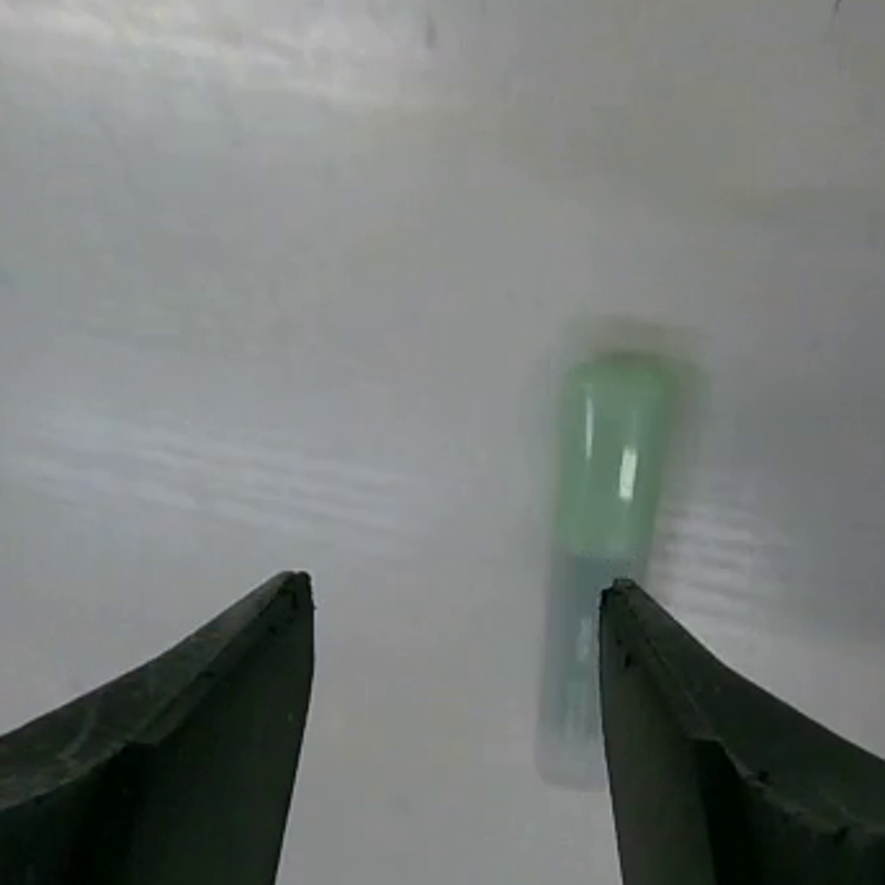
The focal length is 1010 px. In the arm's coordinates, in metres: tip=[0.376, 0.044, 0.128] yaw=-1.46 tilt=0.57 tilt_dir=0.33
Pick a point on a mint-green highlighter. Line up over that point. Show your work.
Mint-green highlighter: pixel (618, 397)
Going straight down, the gripper lands at: (528, 415)
Error right in the image ≈ 0.022 m
Error up in the image ≈ 0.006 m
Image right, in the arm's axes = (cos(yaw), sin(yaw)) = (cos(-1.46), sin(-1.46)) = (0.111, -0.994)
Image up, in the arm's axes = (-sin(yaw), cos(yaw)) = (0.994, 0.111)
Move = error right * image right + error up * image up = 0.022 * (0.111, -0.994) + 0.006 * (0.994, 0.111) = (0.008, -0.021) m
Target = tip + move = (0.376, 0.044) + (0.008, -0.021) = (0.384, 0.023) m
Length of the move = sqrt(0.008^2 + (-0.021)^2) = 0.022 m
Lined up already (within 0.02 m)? 0.022 >= 0.02, so no
